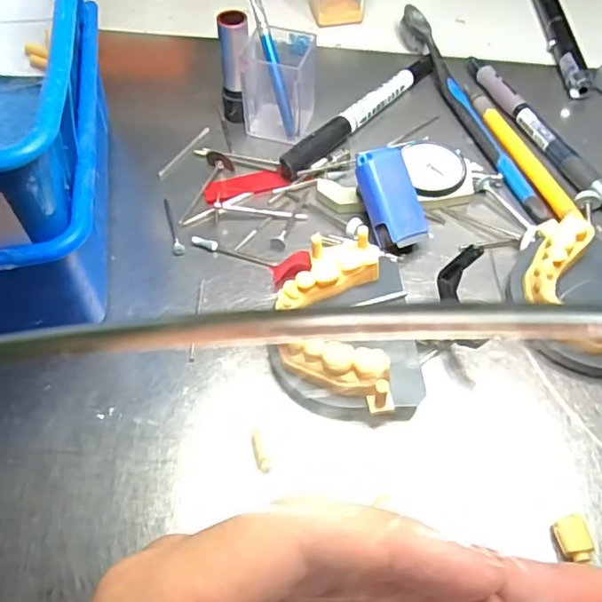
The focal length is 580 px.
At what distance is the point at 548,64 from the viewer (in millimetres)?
373

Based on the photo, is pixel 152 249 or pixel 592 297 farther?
pixel 152 249

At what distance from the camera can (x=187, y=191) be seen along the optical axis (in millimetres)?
307

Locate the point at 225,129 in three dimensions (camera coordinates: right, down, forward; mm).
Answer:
(-44, -100, 337)

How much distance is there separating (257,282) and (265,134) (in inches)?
4.25

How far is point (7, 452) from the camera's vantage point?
0.727 feet

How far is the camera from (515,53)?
0.379m

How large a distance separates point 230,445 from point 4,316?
10.3cm

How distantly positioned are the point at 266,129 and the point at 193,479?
8.08 inches

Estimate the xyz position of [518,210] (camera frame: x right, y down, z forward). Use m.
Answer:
(0.110, -0.046, 0.294)

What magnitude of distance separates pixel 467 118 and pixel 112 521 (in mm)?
274

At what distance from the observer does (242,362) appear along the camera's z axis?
0.810ft

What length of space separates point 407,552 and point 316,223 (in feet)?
0.622

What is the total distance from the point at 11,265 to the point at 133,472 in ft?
0.286

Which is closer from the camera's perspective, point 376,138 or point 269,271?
point 269,271

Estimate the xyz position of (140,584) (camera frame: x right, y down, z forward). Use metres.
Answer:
(-0.034, 0.061, 0.124)

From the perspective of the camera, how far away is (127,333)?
0.255 m

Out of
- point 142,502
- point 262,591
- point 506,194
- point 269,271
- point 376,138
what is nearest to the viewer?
point 262,591

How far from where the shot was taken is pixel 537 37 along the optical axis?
383 mm

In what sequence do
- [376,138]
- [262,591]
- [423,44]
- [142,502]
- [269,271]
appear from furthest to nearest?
[423,44] > [376,138] > [269,271] > [142,502] > [262,591]

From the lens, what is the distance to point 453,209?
296 millimetres

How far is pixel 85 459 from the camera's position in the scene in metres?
0.219

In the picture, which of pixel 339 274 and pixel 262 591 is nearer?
pixel 262 591
